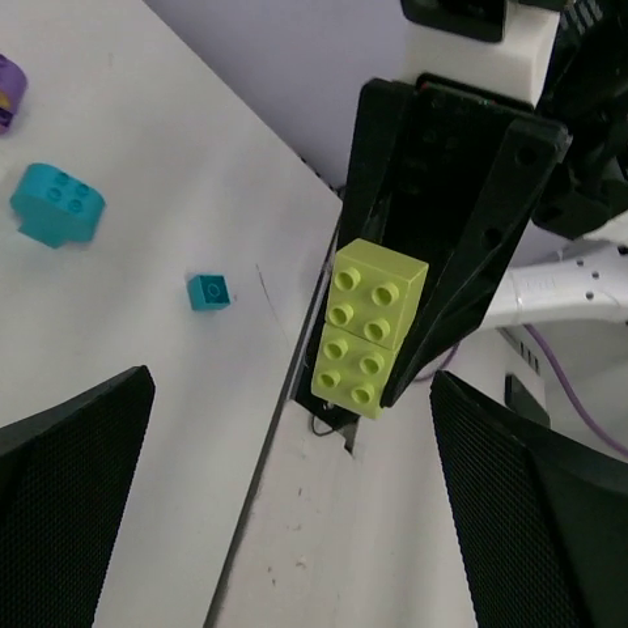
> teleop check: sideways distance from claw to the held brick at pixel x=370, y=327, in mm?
About 29 mm to the right, I think.
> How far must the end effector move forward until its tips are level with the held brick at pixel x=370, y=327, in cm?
Around 4.0 cm to go.
